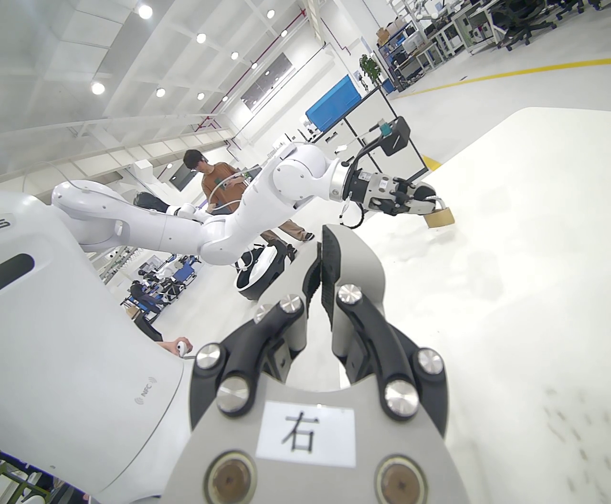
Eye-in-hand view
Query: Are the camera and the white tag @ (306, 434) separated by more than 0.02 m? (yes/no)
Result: yes
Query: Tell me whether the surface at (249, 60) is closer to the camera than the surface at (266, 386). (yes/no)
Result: no
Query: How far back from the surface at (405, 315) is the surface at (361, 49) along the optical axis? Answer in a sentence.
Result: The surface at (361, 49) is 5.04 m farther back.
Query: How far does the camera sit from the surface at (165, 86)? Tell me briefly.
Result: 4.25 m, roughly.
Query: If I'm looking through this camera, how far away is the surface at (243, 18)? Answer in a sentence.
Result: It's about 4.25 m away.
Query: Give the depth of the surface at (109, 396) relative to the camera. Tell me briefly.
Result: Looks like 0.27 m.
